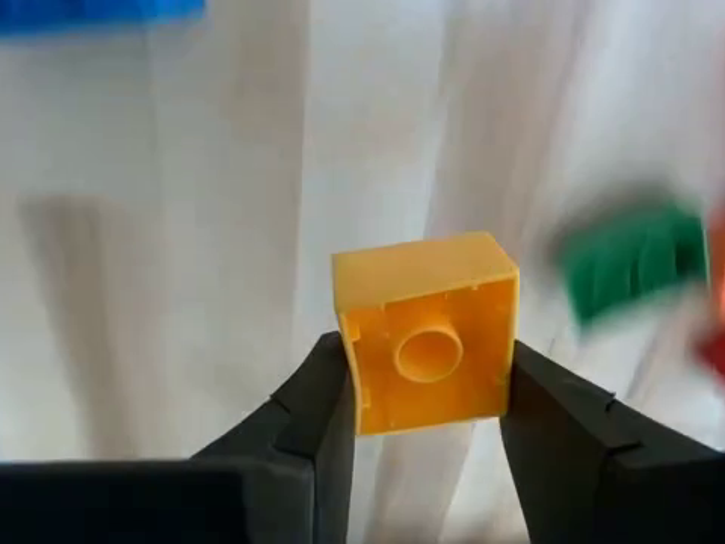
I'm wondering how far the small yellow block near column 423, row 351 is from the point at column 598, row 451.

around 35mm

How far away from the viewer does the point at column 526, row 393 sit?

around 82mm

Is the small yellow block near column 423, row 351 more remote from the camera than the point at column 444, row 86? (yes/no)

no

Please determine how far apart the point at column 86, row 50 and the point at column 526, row 393 are.

around 145mm

I'd like the distance from the camera to the point at column 419, row 275.

around 89mm

From where this photo was taken, how far away is the point at column 94, row 318?

around 188mm

The point at column 355, row 510 to the point at column 444, row 86, how far?

around 221mm

